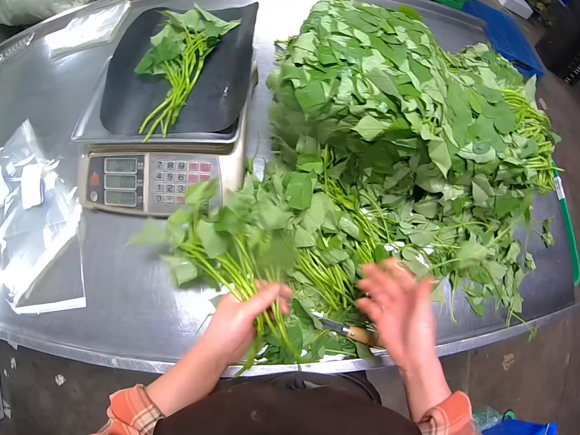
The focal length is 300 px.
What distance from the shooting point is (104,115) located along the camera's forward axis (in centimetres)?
43.5

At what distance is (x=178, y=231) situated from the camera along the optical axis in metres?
0.415

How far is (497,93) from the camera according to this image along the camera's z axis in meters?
0.437

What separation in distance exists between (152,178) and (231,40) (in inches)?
12.17

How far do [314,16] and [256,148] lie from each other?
0.929 feet

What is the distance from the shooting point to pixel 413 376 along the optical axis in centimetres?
31.3

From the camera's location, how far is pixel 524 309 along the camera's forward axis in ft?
1.712

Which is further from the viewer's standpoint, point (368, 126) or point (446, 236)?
point (446, 236)

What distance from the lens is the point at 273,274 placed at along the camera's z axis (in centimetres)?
36.0

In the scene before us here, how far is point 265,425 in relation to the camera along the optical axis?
0.675 feet

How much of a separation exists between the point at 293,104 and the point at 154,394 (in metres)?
0.430

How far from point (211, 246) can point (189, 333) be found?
198 millimetres

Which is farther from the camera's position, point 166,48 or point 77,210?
point 77,210

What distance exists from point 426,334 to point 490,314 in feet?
1.070

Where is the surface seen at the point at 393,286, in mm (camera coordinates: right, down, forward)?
(139, 93, 378)

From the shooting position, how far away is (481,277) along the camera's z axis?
0.517 m

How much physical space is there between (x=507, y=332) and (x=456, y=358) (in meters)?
0.974

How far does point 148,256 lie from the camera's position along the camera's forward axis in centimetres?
48.7

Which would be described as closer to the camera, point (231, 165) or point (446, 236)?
point (231, 165)

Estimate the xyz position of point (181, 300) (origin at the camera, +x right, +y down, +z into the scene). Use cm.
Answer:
(-18.8, 14.1, 47.6)

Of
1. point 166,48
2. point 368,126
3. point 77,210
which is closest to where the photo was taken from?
point 368,126

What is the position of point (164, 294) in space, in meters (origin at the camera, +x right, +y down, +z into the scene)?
(-0.220, 0.132, 0.478)

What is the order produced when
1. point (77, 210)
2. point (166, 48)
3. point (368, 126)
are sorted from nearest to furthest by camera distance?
point (368, 126) → point (166, 48) → point (77, 210)
